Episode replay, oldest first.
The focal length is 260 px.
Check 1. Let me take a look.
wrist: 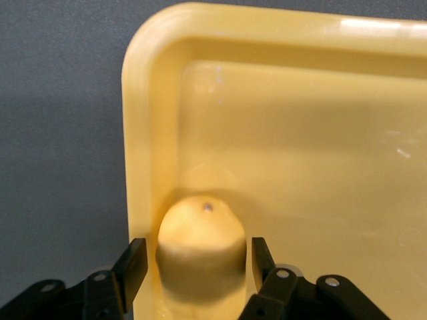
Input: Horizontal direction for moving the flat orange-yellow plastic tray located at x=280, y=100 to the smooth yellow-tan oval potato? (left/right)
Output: left
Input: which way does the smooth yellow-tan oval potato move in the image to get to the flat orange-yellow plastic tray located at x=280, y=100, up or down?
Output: up
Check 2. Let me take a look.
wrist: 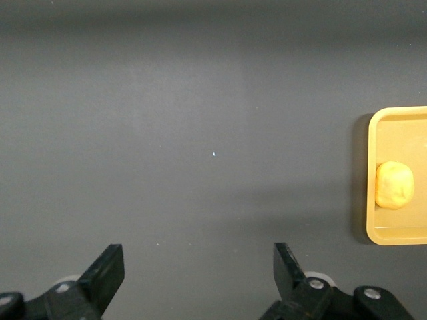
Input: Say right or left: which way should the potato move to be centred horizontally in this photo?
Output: left
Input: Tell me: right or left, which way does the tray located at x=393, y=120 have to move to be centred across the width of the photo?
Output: left
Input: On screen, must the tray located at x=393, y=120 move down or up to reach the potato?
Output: down
